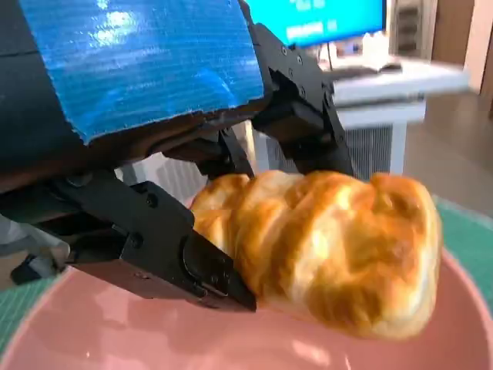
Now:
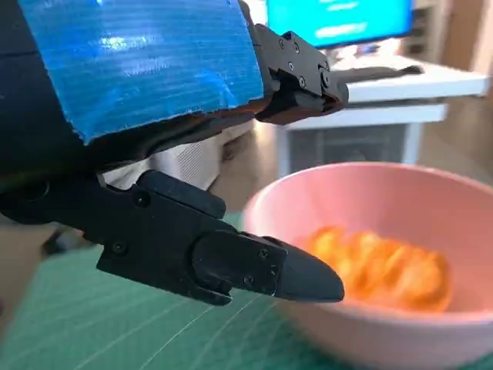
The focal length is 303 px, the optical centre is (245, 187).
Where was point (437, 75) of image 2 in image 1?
[417, 73]
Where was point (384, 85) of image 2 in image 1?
[361, 85]
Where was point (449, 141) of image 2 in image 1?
[444, 140]
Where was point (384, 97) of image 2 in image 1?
[361, 98]
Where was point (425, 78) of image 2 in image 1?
[406, 75]
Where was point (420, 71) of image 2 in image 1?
[402, 68]
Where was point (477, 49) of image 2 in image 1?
[468, 45]
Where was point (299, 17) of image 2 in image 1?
[266, 17]
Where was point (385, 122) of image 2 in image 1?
[365, 124]
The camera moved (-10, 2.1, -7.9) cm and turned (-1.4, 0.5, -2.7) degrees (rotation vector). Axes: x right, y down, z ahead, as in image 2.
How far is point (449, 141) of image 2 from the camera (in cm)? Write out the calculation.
In image 1: (444, 140)
Lens distortion: small
Corrected for the turn = (444, 140) rotated by (1.4, -0.5, 2.7) degrees = (443, 142)
Shift in x = 443 - 449 = -6 px, too small to triangulate
Estimated depth: about 237.8 cm
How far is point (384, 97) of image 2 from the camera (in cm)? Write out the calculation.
In image 1: (361, 98)
Lens distortion: small
Corrected for the turn = (361, 98) rotated by (1.4, -0.5, 2.7) degrees = (363, 96)
Shift in x = 363 - 384 = -21 px
Pixels from centre = 363 - 245 = 118 px
Depth = (focal length * move right - pixels from centre * move ahead) / shift = (303 * (-10) - 118 * (-7.9)) / (-21) = (-3030 - (-932.2)) / (-21) = -2097.8 / (-21) = 99.9 cm
